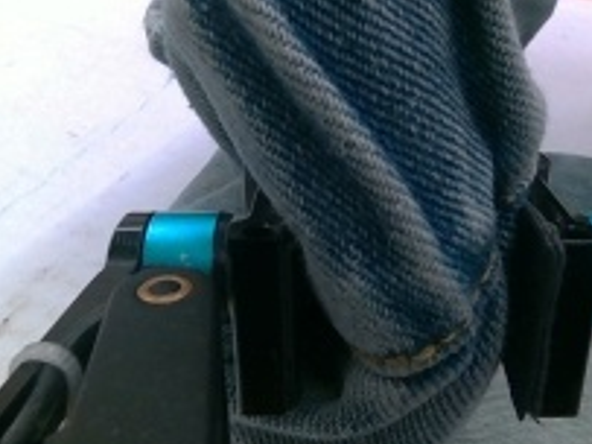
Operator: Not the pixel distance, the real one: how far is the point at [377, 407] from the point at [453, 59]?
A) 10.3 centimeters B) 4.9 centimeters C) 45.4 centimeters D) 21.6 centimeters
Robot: B
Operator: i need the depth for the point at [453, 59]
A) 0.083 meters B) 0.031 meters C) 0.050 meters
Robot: A
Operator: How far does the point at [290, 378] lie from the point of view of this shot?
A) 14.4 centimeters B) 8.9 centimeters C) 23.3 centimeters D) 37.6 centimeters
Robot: B
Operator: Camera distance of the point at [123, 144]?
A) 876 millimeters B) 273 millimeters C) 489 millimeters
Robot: B
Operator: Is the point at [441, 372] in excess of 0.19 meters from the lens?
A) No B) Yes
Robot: A
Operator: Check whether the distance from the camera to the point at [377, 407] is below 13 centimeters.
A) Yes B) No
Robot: A
